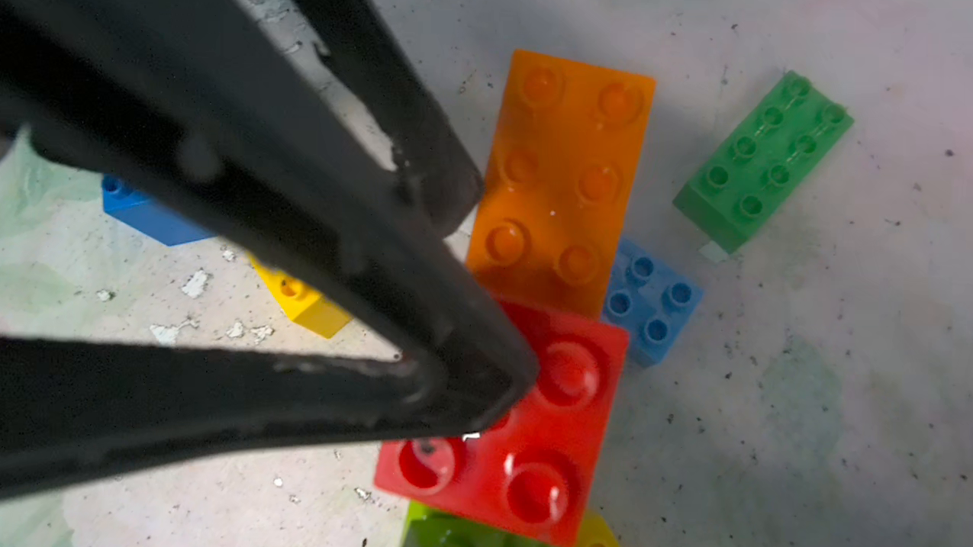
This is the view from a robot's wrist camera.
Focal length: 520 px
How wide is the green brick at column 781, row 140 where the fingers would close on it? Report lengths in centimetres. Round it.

I'd put it at 3 cm.

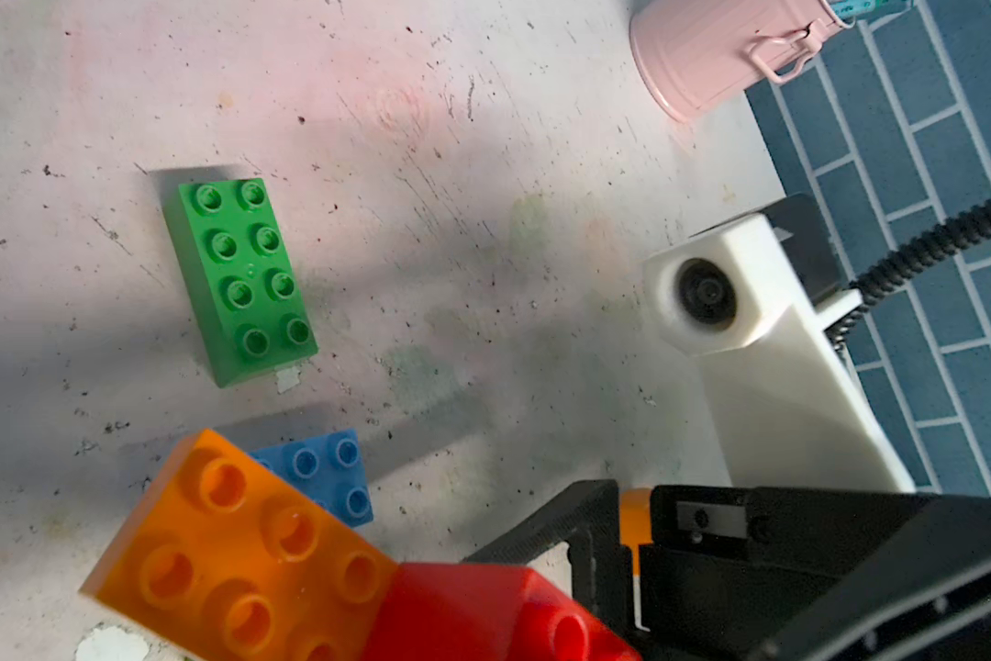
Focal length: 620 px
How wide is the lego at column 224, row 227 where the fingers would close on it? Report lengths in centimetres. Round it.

I'd put it at 3 cm.

